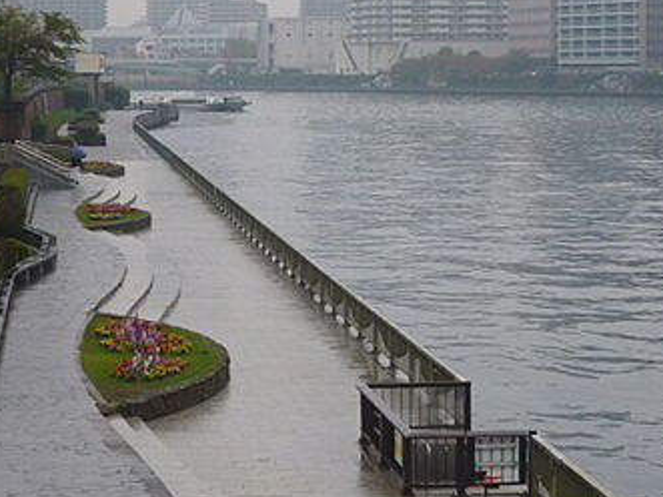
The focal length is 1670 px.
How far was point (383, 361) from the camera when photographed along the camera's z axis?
35615mm

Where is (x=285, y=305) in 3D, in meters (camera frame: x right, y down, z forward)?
(-1.23, 1.53, 44.58)

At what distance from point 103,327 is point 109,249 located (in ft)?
56.3

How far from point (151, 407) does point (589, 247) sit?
42.1 metres

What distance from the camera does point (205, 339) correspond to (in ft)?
121

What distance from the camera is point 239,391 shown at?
32.8 metres

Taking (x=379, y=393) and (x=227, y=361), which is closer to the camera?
(x=379, y=393)

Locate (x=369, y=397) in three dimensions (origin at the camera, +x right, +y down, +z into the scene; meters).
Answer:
(0.62, 2.42, 27.05)

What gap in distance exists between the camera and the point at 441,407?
2755 centimetres

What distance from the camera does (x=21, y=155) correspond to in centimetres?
7891

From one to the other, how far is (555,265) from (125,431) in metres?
38.5

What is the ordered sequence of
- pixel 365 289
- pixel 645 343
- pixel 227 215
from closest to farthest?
1. pixel 645 343
2. pixel 365 289
3. pixel 227 215

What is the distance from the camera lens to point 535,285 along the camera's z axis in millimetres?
58102

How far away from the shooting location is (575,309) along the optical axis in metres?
52.3

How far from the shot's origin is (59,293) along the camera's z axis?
43078 mm

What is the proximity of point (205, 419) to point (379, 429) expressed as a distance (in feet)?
16.0

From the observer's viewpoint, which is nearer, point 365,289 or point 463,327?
point 463,327

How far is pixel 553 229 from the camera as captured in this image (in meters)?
77.0

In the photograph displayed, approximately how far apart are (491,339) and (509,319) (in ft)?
12.1

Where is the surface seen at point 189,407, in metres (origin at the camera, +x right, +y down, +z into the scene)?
(-2.65, 2.97, 31.11)

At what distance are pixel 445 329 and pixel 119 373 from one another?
60.0 feet

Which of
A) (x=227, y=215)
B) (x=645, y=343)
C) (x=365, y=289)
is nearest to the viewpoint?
(x=645, y=343)

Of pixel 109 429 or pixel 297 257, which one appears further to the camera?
pixel 297 257
